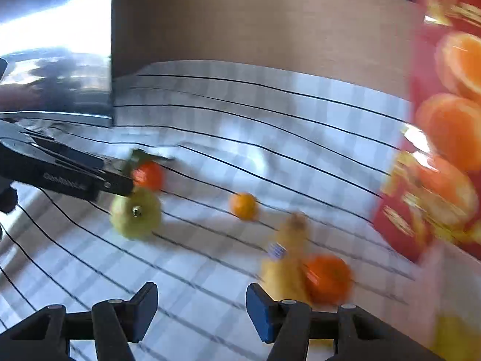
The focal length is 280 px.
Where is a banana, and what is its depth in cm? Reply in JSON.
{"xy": [282, 278], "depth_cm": 22.0}
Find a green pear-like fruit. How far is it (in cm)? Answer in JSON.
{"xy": [135, 216], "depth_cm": 27.8}
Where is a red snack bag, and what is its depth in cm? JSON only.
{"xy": [437, 191], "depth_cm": 20.5}
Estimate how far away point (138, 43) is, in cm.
40.5
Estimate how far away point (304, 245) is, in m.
0.255
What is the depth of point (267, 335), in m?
0.094
